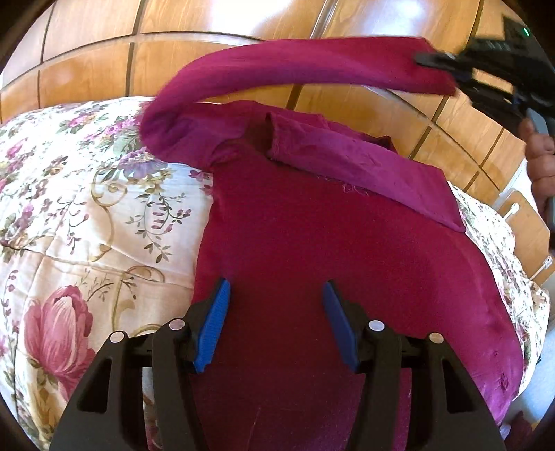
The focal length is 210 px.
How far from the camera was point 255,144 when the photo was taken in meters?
0.212

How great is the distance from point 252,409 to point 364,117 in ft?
1.817

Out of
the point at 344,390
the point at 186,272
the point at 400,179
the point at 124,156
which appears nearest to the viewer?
the point at 344,390

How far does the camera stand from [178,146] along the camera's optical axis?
6.87 inches

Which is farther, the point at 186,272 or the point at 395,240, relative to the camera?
the point at 395,240

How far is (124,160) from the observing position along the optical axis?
0.164 meters

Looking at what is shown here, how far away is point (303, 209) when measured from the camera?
0.168 metres

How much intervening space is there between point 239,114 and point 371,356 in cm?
27.1

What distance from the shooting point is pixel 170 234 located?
131 mm

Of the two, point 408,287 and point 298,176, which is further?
point 298,176

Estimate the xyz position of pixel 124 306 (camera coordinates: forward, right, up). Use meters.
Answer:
(0.087, -0.081, -0.040)

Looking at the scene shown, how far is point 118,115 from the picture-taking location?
0.212 meters

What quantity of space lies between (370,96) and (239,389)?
552mm

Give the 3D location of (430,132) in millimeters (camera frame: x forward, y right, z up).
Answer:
(449, 443, 287)

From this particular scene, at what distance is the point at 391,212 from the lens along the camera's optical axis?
0.688 feet

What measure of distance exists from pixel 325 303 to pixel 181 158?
0.174 m

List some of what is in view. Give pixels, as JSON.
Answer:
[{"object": "floral quilt", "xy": [86, 207]}, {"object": "wooden wardrobe", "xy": [225, 20]}]

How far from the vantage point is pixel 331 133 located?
0.233 meters
